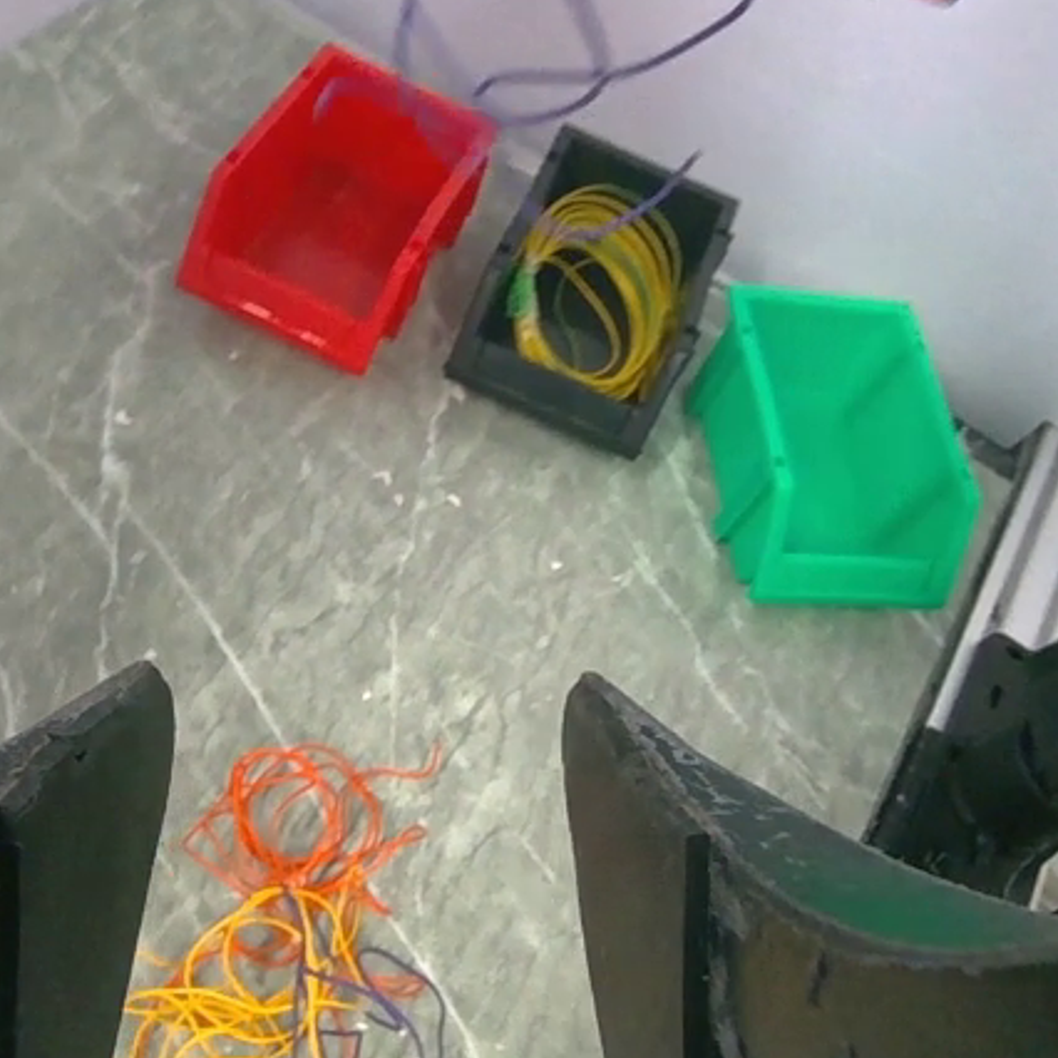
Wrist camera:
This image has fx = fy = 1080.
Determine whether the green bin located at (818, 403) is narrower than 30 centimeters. Yes
